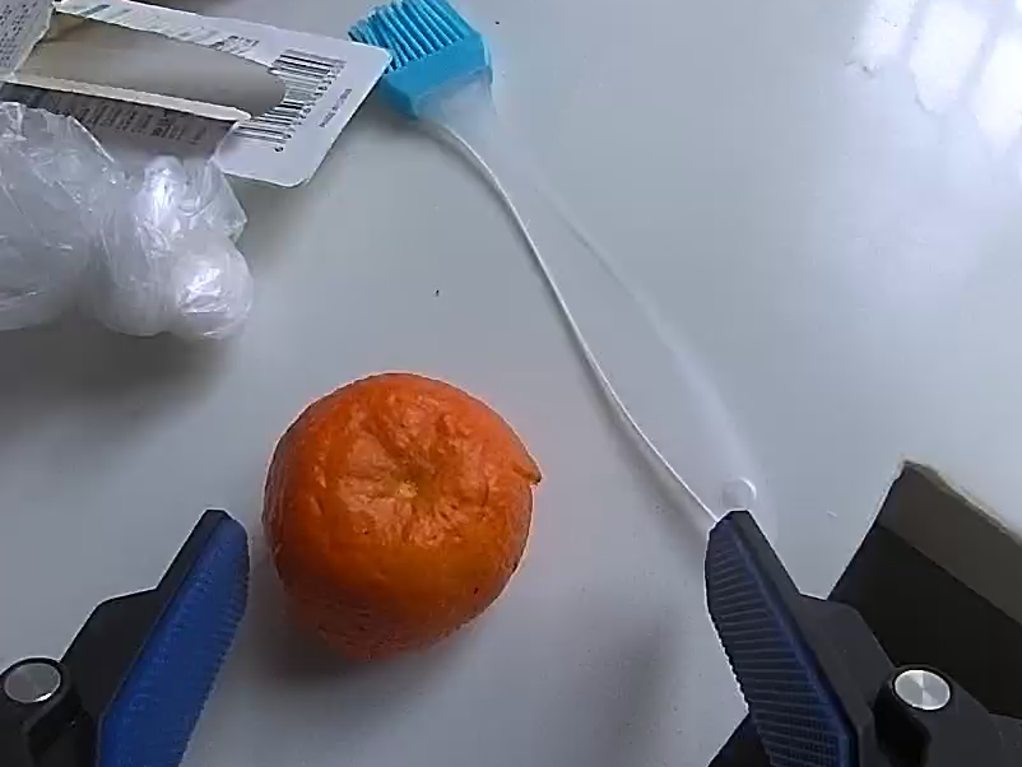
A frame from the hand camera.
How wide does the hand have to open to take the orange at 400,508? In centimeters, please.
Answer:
around 4.4cm
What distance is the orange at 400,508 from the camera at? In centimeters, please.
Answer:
around 11.1cm
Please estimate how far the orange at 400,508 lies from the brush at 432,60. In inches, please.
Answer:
around 4.6in
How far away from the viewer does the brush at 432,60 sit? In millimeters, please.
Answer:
around 182mm
